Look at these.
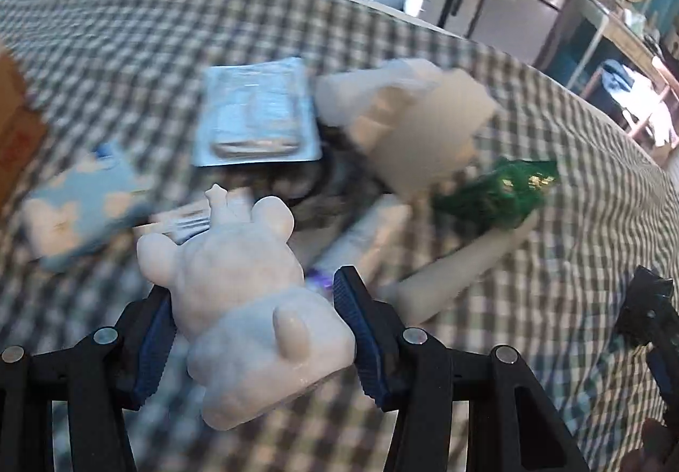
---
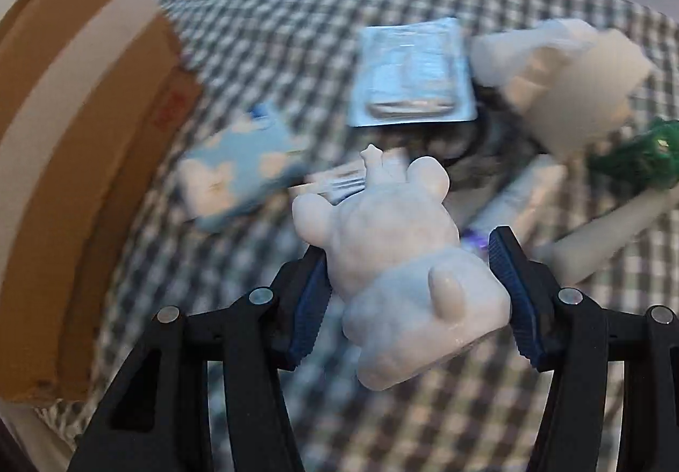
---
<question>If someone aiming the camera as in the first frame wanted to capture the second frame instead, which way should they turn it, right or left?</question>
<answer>left</answer>
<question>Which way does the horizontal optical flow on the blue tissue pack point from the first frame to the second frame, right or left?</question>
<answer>right</answer>
